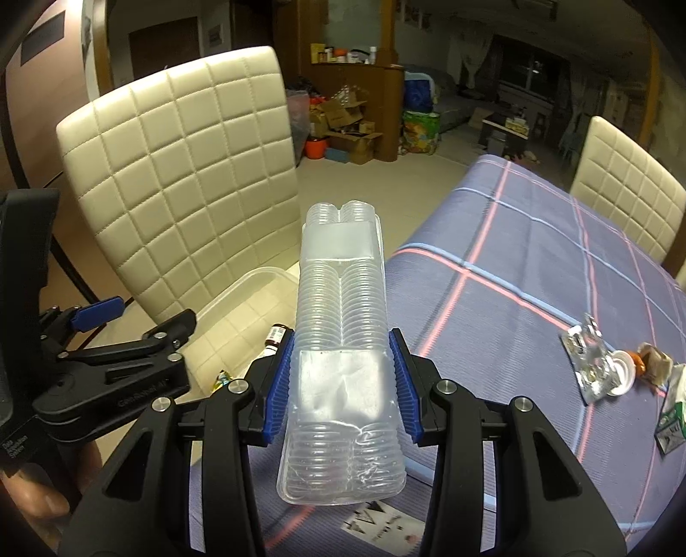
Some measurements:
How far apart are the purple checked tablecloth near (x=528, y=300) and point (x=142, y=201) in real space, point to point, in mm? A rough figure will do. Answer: 491 mm.
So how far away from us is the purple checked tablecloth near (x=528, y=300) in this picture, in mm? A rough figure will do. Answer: 196 mm.
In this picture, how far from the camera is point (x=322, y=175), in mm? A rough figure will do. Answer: 1978 mm.
